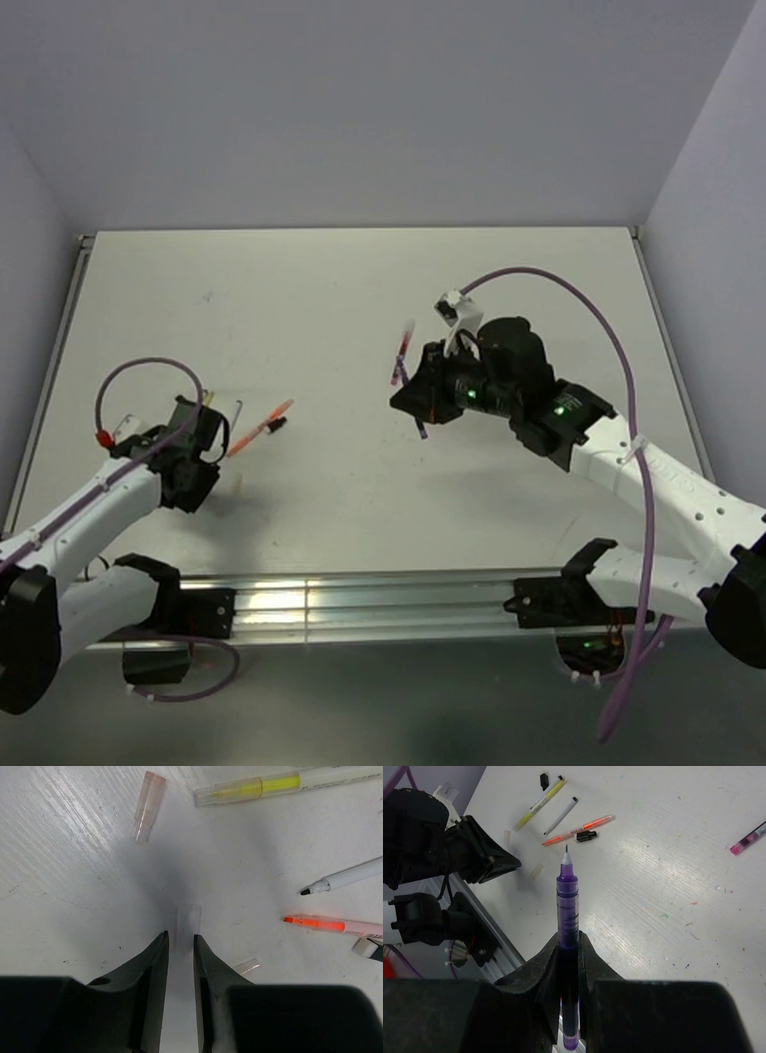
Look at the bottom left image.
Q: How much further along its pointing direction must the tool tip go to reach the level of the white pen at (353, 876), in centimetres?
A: Roughly 3 cm
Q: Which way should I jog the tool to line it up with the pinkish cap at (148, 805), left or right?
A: Left
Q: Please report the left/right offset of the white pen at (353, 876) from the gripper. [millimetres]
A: Right by 112 mm
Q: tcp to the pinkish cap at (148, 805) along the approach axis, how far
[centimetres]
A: Roughly 4 cm
